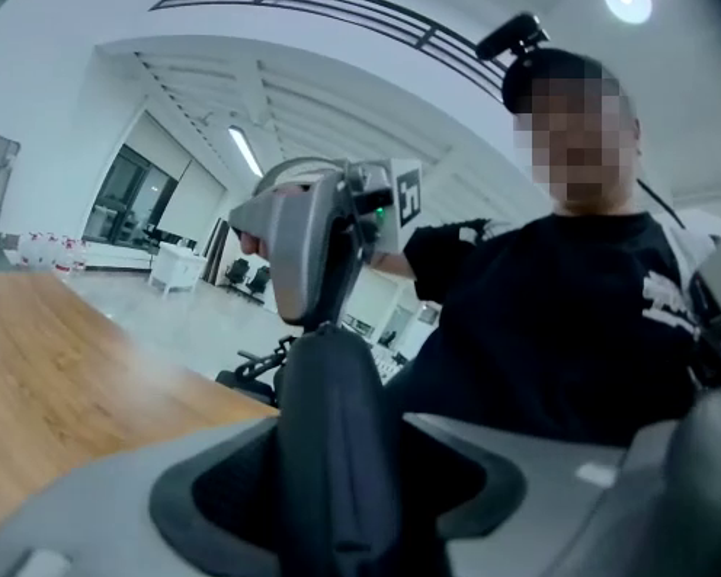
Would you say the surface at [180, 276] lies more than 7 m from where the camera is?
nope
